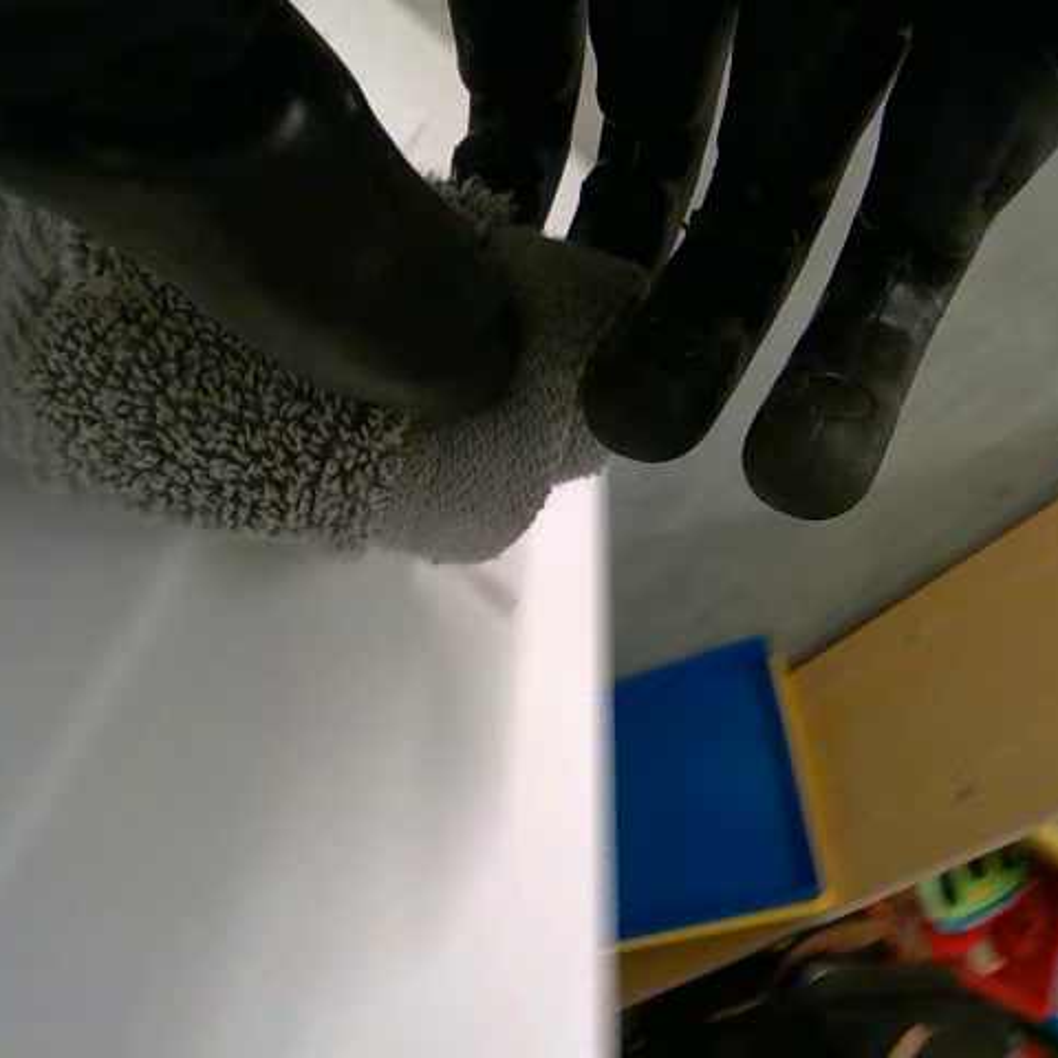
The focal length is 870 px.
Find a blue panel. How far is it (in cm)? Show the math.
Pixel: (710, 796)
Edge pixels: (667, 666), (722, 920)
Size in the image = sqrt((722 - 667)^2 + (920 - 666)^2) = 260 px
Real size ≈ 29.3 cm
Distance = focal length * real size / size in the image = 870 * 29.3 / 260 = 98.0 cm
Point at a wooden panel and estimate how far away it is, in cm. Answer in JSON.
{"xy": [986, 686], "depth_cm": 81.2}
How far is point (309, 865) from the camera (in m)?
0.198
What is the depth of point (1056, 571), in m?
0.813
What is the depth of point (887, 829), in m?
0.817
